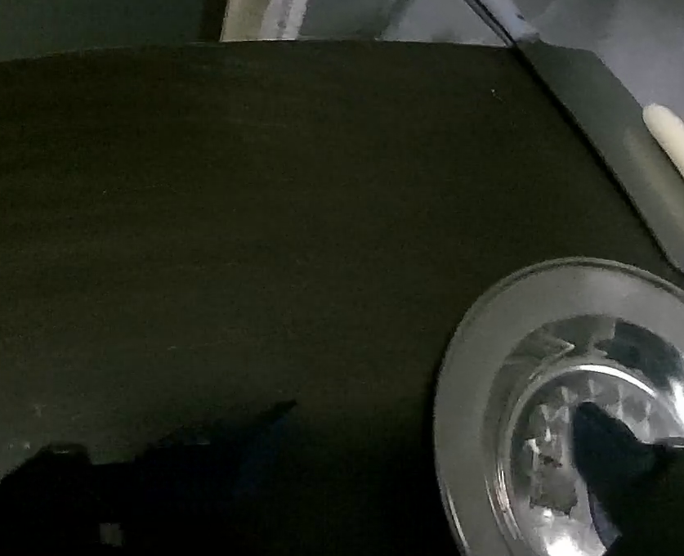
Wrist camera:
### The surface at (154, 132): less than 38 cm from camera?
yep

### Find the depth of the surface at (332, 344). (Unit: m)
about 0.200 m

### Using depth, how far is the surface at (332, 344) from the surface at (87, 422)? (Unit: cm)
about 8.3 cm

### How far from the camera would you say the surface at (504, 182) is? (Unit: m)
about 0.272 m

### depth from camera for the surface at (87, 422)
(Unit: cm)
about 16.4 cm

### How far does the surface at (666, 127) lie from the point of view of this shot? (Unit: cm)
about 32.0 cm

